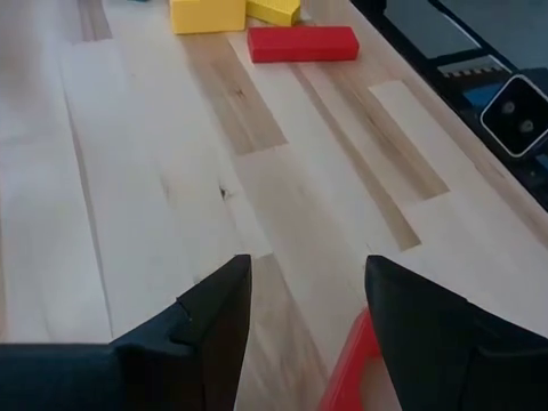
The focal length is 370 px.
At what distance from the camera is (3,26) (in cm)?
29.4

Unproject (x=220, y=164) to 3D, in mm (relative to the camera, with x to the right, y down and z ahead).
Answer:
(-34, -26, 240)

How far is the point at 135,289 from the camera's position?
0.189 meters

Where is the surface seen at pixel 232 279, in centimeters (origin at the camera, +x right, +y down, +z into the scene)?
(-1.0, 1.7, 8.6)

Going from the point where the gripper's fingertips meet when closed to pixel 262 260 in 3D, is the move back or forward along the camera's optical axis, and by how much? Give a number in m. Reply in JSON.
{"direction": "forward", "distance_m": 0.096}

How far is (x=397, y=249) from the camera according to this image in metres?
0.218

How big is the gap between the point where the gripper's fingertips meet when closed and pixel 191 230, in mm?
118

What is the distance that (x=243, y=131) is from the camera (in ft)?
0.846

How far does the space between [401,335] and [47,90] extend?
0.283m

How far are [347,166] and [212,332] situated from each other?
201 millimetres

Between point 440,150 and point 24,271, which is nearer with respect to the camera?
point 24,271

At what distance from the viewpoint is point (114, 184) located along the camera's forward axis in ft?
0.731

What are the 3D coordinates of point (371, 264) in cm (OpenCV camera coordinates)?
(2.6, 1.6, 9.9)

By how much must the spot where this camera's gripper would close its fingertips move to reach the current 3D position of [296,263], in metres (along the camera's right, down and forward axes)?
(0.002, 0.012, 0.097)

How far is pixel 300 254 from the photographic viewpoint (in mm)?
210

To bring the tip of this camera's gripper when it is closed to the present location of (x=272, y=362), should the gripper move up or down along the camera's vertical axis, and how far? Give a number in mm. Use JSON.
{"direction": "down", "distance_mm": 55}

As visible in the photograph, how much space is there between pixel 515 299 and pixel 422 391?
0.173 meters

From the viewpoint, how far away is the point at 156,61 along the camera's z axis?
0.954ft

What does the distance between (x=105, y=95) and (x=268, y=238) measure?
161 mm

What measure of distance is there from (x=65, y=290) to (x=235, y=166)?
11.9cm

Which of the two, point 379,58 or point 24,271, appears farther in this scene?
point 379,58

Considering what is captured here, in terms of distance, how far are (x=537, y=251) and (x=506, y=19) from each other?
7.921ft

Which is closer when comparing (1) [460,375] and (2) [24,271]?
(1) [460,375]

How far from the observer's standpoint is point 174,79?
0.922 feet

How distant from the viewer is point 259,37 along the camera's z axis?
0.300 meters

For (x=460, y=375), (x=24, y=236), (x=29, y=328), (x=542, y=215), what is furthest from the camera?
(x=542, y=215)

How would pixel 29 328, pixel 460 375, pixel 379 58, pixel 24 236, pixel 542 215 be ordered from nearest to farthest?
pixel 460 375 < pixel 29 328 < pixel 24 236 < pixel 542 215 < pixel 379 58
